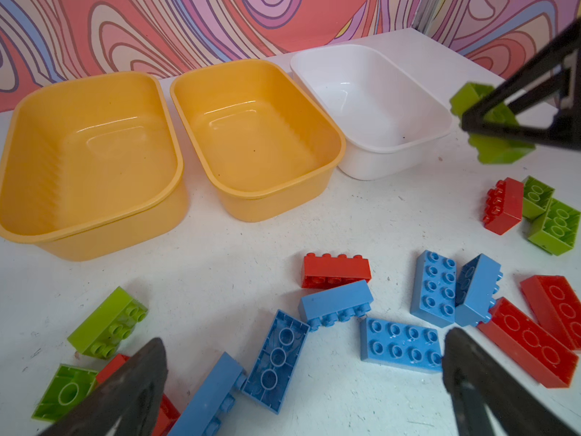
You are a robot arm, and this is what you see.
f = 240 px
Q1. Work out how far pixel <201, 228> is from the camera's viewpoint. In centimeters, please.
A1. 28.4 cm

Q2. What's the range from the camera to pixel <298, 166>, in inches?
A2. 13.5 in

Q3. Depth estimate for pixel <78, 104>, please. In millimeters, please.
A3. 332 mm

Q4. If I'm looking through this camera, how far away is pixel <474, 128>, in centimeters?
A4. 19.5 cm

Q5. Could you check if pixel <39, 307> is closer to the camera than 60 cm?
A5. yes

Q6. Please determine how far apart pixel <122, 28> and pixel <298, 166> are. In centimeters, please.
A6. 39.0 cm

